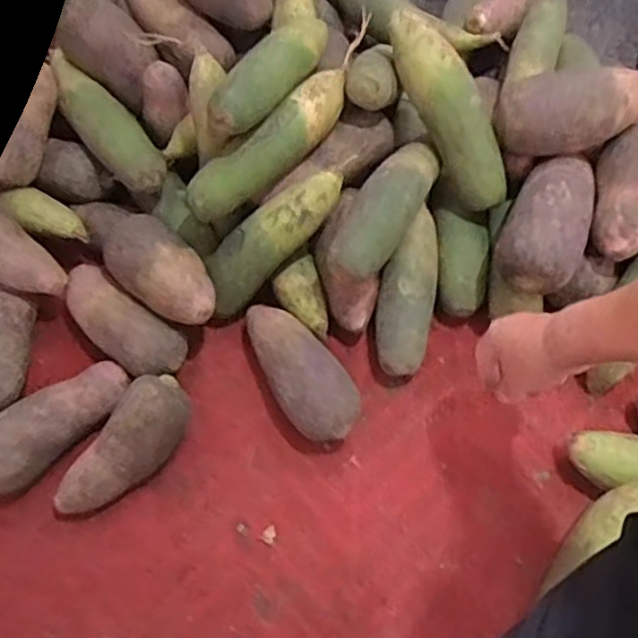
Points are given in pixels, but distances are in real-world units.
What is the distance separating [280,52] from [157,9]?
0.598 ft

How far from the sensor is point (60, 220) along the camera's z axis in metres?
0.697

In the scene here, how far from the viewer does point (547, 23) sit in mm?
738

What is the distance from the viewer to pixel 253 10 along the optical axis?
0.744 m

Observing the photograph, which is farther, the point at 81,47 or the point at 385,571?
the point at 81,47

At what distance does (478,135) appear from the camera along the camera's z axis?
25.46 inches

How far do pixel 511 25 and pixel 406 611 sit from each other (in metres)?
0.657

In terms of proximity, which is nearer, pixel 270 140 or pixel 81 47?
pixel 270 140

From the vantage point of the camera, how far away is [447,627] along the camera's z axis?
608 mm

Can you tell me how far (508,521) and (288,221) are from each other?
358mm

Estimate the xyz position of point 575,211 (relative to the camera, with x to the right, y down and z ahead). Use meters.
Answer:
(0.239, -0.101, 0.620)

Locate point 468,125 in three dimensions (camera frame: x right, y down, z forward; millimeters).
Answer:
(144, -187, 641)

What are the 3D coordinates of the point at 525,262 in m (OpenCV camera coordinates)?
(0.191, -0.052, 0.616)

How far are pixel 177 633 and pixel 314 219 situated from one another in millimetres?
410

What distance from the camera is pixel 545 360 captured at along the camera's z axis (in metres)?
0.482

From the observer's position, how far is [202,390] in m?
0.695

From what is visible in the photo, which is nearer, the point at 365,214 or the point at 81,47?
the point at 365,214

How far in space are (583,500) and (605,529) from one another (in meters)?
0.059

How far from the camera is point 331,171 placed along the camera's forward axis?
65.9 cm

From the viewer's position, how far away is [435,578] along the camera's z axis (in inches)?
24.64

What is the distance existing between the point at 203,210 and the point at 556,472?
0.430 metres
